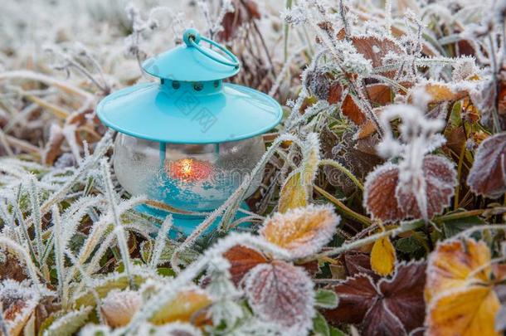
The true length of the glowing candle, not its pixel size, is 39 millimetres.
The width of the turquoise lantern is 140 millimetres.
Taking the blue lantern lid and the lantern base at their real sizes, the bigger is the blue lantern lid.
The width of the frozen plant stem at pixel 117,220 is 4 millimetres.
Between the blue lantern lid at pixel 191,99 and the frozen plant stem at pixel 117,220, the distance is 138 millimetres.
